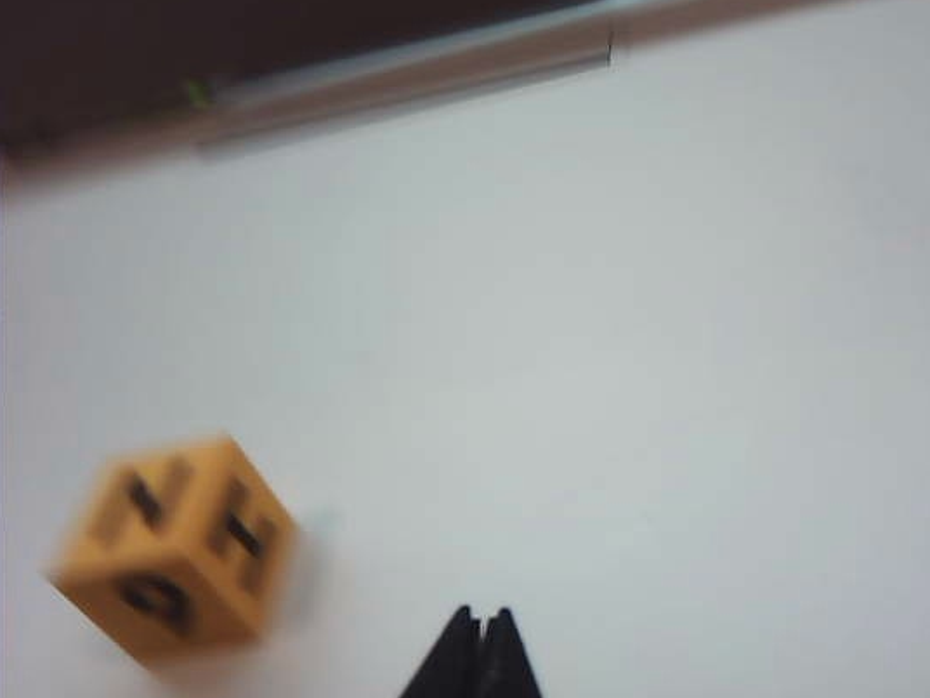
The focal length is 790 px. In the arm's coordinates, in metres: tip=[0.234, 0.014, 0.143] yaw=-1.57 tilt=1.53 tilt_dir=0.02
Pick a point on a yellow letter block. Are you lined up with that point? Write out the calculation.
Yellow letter block: at (174, 547)
Spot straight below the gripper: below the picture
Offset right in the picture ≈ -0.136 m
Offset up in the picture ≈ 0.102 m
Picture right, in the arm's axes = (cos(yaw), sin(yaw)) = (cos(-1.57), sin(-1.57)) = (0.001, -1.000)
Picture up, in the arm's axes = (-sin(yaw), cos(yaw)) = (1.000, 0.001)
Move = offset right × picture right + offset up × picture up = -0.136 × (0.001, -1.000) + 0.102 × (1.000, 0.001) = (0.102, 0.136) m
New position = tip + move = (0.234, 0.014) + (0.102, 0.136) = (0.336, 0.150) m
Distance to move = √(0.102² + 0.136²) = 0.170 m
Lined up (within 0.02 m)? 0.170 ≥ 0.02, so no
